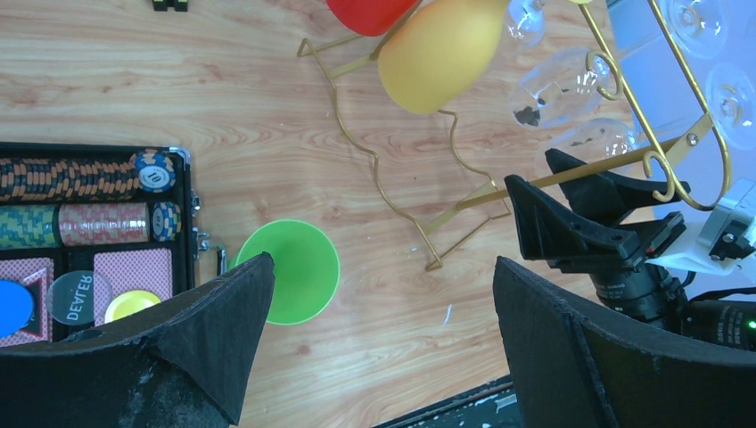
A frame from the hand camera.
Operator: With the camera turning leftward, would whatever is at the centre of the current view leave the shot earlier or later than the poker chip case @ x=90, y=222?
Robot: earlier
Operator: From the camera's view, which side of the green cup, left or right, is nearer to the gripper?
Robot: right
